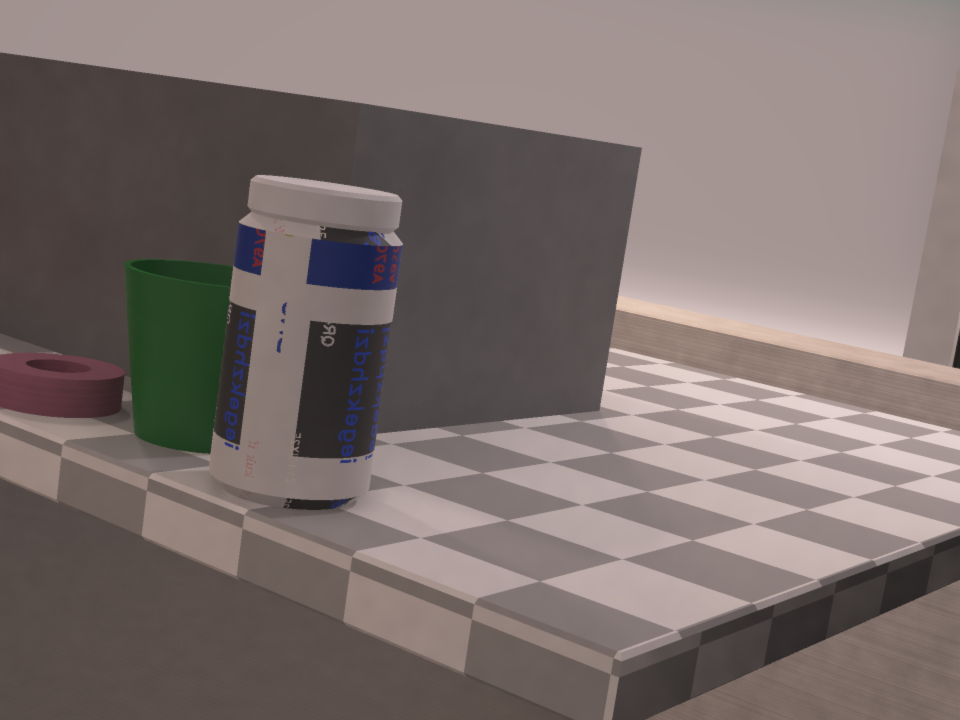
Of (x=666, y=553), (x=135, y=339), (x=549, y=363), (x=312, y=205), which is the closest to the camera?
(x=312, y=205)

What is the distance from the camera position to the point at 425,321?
793 mm

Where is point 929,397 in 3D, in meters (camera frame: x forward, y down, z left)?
(2.095, 0.053, -0.640)

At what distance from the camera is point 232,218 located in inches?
30.63

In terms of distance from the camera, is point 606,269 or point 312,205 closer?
point 312,205

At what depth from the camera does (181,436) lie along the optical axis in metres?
0.68

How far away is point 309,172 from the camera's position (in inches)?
29.22

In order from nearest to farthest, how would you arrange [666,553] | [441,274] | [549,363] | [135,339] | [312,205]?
[312,205] < [666,553] < [135,339] < [441,274] < [549,363]

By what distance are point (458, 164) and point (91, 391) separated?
0.23 metres

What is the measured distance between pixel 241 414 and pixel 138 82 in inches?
11.63

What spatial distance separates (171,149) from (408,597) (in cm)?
35.9

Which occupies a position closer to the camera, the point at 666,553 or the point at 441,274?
the point at 666,553

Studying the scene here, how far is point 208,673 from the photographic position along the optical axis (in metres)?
2.46

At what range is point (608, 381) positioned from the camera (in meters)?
1.08

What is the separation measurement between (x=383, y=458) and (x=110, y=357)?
209 millimetres

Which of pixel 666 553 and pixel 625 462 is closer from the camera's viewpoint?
pixel 666 553

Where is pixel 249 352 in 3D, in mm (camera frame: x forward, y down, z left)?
(601, -3, 94)

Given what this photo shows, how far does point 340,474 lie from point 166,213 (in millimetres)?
264

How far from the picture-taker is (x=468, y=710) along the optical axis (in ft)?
8.08

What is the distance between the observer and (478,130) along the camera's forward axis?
0.80 meters

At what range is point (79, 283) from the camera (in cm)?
86.0

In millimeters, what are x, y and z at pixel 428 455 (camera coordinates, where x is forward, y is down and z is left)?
(748, 49, 26)

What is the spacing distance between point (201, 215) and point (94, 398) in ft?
0.42
